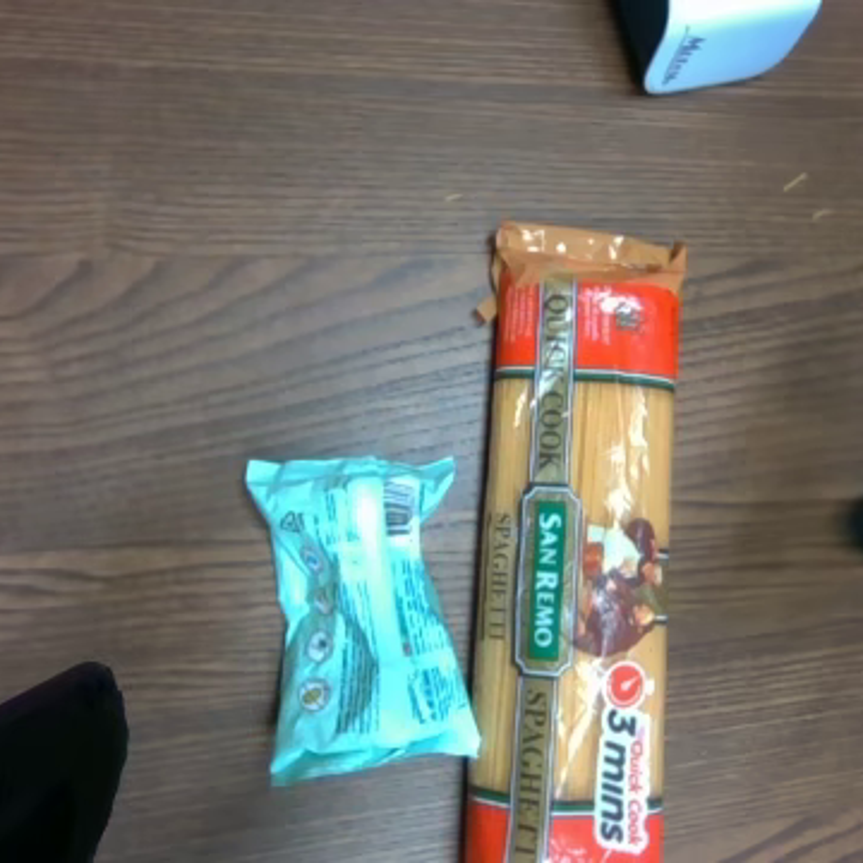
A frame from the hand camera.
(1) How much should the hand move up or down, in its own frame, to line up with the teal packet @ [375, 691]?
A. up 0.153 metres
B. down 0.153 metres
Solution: B. down 0.153 metres
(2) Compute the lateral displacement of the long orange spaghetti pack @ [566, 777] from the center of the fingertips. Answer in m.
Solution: Right 0.020 metres.
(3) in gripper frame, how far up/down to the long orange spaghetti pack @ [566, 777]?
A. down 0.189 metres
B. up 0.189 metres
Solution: A. down 0.189 metres
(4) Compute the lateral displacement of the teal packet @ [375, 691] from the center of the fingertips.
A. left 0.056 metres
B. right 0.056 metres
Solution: A. left 0.056 metres
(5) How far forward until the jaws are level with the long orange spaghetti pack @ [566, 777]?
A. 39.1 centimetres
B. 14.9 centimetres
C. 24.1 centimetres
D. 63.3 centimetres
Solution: B. 14.9 centimetres
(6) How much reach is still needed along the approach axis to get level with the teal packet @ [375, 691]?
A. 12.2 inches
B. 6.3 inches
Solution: B. 6.3 inches
